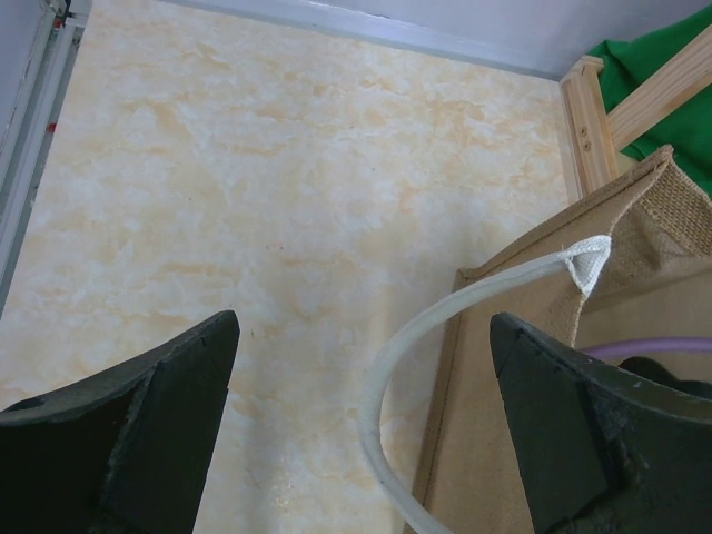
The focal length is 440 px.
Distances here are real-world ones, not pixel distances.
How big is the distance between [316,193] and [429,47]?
280mm

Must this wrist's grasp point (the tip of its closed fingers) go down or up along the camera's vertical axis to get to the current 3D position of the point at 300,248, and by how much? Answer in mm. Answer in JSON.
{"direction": "up", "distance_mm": 39}

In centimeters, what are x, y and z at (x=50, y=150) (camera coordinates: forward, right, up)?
(42.1, -30.5, 11.5)

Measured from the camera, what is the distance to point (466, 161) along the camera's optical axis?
20.91 inches

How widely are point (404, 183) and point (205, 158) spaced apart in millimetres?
219

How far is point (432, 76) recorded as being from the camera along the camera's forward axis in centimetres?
56.3

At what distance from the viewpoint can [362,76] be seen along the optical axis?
21.14 inches

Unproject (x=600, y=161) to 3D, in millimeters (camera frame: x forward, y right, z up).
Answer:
(524, 290, 129)

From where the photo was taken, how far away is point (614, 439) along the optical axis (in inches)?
2.98

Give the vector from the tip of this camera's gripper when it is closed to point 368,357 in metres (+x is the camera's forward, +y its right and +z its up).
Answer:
(0.277, 0.006, -0.069)

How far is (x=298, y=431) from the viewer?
39.1cm

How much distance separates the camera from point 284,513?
368mm

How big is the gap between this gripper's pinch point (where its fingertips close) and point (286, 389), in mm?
277

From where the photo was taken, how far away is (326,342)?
42.3 centimetres

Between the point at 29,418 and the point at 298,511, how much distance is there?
0.364m

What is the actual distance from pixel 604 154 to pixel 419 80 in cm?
24.4

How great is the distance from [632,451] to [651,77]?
0.546 m

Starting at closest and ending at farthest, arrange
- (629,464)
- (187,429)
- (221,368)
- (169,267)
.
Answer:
1. (629,464)
2. (187,429)
3. (221,368)
4. (169,267)

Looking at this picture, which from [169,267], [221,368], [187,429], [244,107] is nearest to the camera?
[187,429]

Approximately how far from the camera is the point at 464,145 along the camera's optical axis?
53.9 centimetres

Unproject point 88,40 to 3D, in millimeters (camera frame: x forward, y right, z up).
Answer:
(468, -298, 247)

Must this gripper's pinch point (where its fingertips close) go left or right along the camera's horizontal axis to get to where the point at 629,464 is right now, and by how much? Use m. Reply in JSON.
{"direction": "right", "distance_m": 0.044}

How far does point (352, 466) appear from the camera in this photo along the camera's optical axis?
15.42 inches

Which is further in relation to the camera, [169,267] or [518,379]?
[169,267]

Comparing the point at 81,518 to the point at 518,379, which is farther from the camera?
the point at 518,379

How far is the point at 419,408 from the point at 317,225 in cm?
21.2

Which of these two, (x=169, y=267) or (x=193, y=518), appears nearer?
(x=193, y=518)
